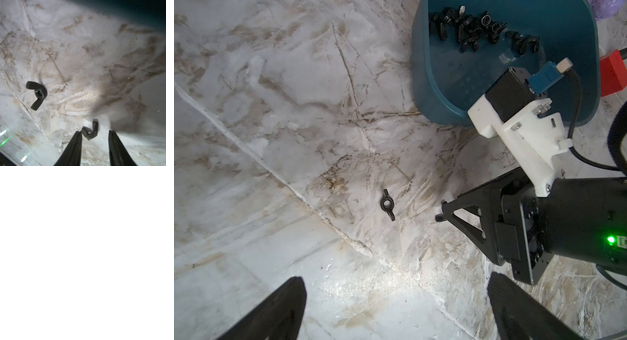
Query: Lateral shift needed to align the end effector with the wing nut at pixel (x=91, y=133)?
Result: My estimate is 0.2 inches left.
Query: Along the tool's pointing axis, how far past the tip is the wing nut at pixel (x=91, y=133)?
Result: Looks like 0.3 inches.
